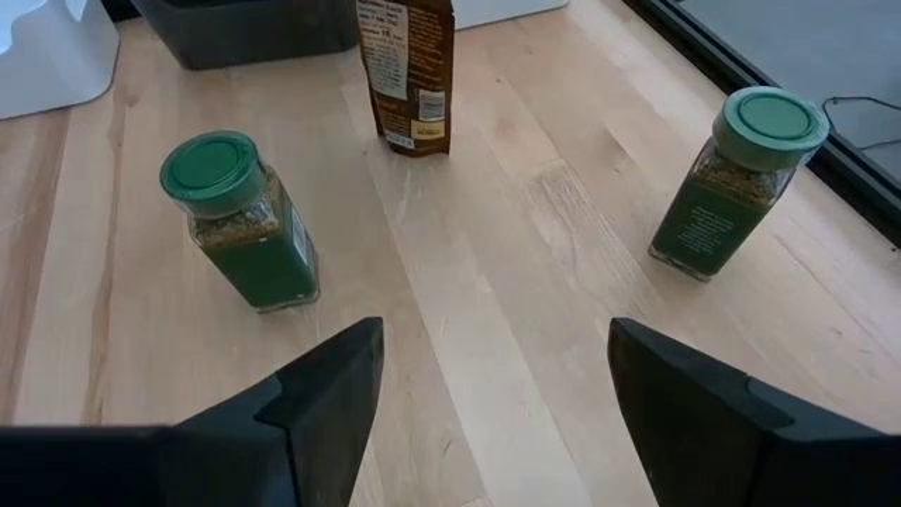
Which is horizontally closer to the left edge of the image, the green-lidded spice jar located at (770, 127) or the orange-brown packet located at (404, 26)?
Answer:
The orange-brown packet
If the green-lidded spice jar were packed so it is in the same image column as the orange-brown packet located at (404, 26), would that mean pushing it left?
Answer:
Yes
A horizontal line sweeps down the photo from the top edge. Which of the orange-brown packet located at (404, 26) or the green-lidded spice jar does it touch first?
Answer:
The orange-brown packet
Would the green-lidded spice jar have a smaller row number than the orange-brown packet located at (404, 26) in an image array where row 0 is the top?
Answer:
No
